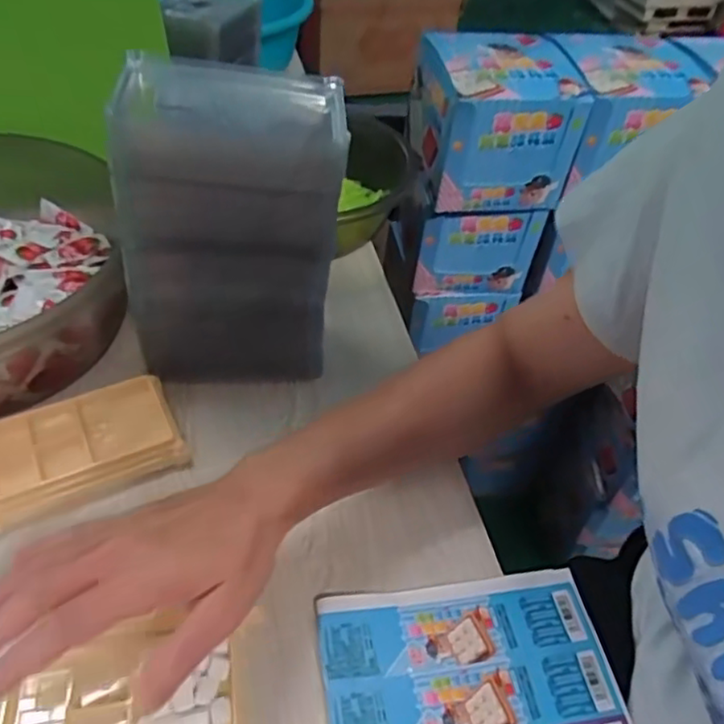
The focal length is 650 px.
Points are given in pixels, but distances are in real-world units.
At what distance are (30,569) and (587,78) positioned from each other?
68.8 cm

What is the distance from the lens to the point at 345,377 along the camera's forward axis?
21.59 inches

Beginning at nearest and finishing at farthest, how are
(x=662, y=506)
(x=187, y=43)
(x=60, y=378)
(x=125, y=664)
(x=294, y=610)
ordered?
(x=662, y=506), (x=125, y=664), (x=294, y=610), (x=60, y=378), (x=187, y=43)

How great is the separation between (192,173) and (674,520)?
0.329 meters

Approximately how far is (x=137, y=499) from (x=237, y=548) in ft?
0.556

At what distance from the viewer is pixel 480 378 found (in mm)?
416

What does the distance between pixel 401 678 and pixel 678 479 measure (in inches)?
8.16

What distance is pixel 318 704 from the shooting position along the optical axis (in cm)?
37.8

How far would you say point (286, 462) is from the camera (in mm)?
378

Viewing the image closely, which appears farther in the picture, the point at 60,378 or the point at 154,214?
the point at 60,378

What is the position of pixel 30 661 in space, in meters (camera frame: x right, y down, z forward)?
(-0.151, 0.136, 0.294)

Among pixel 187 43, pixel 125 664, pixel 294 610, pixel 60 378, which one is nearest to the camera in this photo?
pixel 125 664

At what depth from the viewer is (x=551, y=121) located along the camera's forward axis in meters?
0.681

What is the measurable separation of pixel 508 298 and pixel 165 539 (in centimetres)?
63.1

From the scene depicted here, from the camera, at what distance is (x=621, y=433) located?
2.923 feet

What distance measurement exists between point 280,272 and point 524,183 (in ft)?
1.270

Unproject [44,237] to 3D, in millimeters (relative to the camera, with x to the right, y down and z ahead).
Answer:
(-295, -115, 599)

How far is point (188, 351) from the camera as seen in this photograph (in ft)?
1.655

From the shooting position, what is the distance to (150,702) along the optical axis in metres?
0.299

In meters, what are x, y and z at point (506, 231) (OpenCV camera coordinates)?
(0.175, -0.158, 0.783)

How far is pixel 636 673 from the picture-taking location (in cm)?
38.6

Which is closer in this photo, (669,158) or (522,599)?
(669,158)

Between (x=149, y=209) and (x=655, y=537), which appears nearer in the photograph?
(x=655, y=537)
